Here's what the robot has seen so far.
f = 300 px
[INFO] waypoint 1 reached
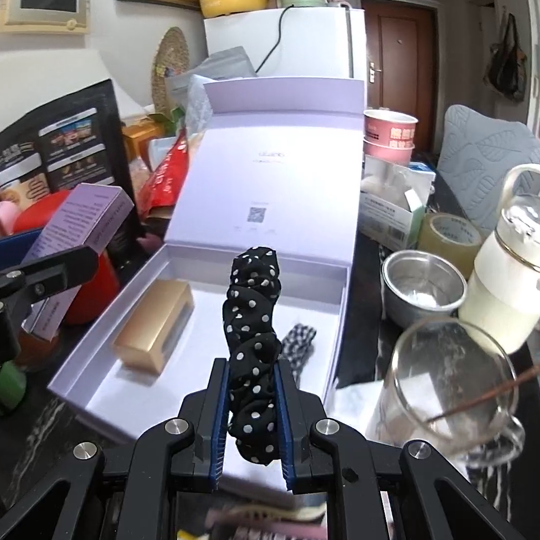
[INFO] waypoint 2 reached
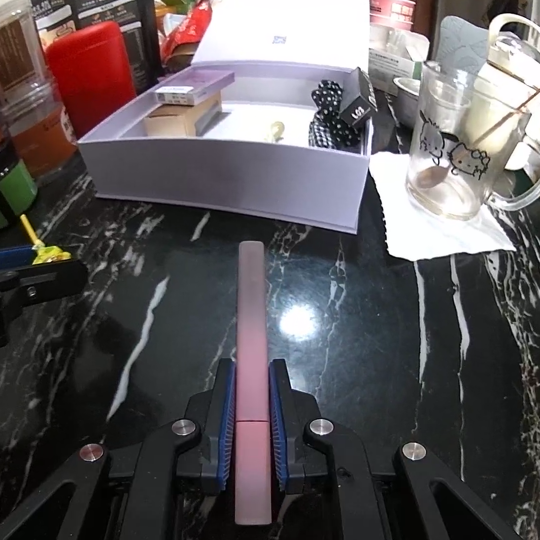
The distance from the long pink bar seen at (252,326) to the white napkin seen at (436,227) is 163 mm.
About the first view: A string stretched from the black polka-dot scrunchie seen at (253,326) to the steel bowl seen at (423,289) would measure 275 mm.
